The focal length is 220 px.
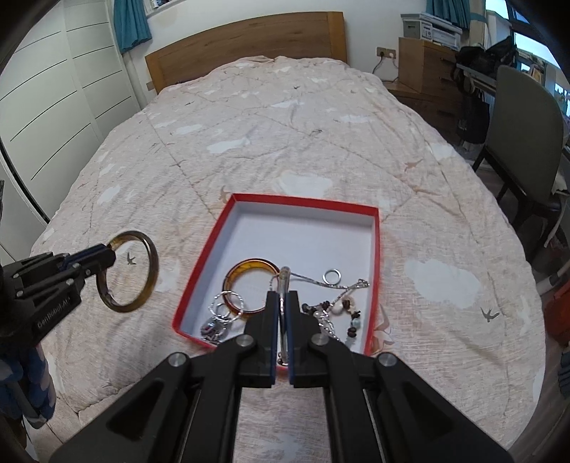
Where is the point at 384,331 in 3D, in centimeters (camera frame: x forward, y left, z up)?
(19.6, -10.7, -9.6)

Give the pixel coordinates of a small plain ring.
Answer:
(332,275)

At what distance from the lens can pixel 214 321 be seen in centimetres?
23.8

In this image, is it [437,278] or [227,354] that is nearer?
[227,354]

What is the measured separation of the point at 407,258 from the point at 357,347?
12.8 cm

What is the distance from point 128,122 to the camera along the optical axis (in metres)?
0.94

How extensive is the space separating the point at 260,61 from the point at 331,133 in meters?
1.07

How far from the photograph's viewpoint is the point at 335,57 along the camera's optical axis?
115.8 cm

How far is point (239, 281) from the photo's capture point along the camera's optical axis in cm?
26.7

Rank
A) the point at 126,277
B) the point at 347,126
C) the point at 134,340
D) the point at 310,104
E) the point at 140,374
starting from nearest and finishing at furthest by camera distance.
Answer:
the point at 140,374
the point at 134,340
the point at 126,277
the point at 347,126
the point at 310,104

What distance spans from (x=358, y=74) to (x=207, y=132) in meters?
0.81

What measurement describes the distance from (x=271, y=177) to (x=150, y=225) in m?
0.24

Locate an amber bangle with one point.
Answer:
(249, 265)

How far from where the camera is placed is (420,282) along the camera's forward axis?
221 mm

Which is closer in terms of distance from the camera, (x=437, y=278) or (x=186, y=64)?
(x=437, y=278)

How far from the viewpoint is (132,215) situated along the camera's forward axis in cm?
38.2

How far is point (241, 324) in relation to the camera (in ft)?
0.77

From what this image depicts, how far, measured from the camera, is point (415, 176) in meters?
0.34

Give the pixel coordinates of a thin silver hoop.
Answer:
(284, 275)

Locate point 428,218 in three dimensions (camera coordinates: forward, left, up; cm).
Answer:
(27.8, -22.2, 3.3)
